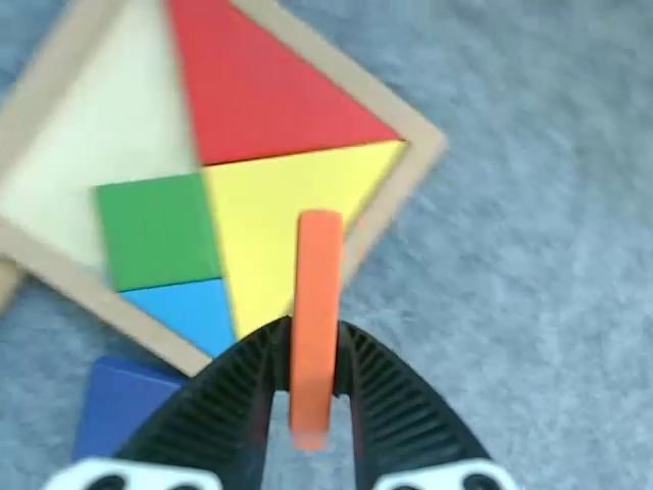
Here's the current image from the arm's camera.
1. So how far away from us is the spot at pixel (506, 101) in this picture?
Around 17.0 cm
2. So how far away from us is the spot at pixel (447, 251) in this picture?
Around 17.3 cm
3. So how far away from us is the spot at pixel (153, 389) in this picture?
Around 16.3 cm
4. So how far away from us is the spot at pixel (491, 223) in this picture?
Around 17.3 cm
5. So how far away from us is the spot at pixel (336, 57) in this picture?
Around 15.6 cm
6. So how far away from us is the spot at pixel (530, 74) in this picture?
Around 17.0 cm
